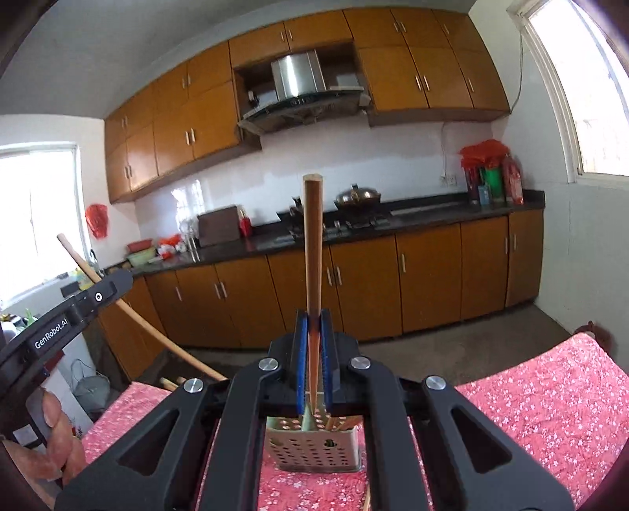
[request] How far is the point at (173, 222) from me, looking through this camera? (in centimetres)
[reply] It's roughly 213.1 centimetres from the lens.
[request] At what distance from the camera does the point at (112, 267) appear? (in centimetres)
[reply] About 174.6 centimetres.
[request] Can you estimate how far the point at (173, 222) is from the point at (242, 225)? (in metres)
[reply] 0.857 metres or so.
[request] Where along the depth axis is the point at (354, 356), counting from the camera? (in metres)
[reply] Its depth is about 0.085 metres.
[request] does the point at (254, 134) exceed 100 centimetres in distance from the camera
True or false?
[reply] true
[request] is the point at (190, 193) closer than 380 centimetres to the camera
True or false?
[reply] true
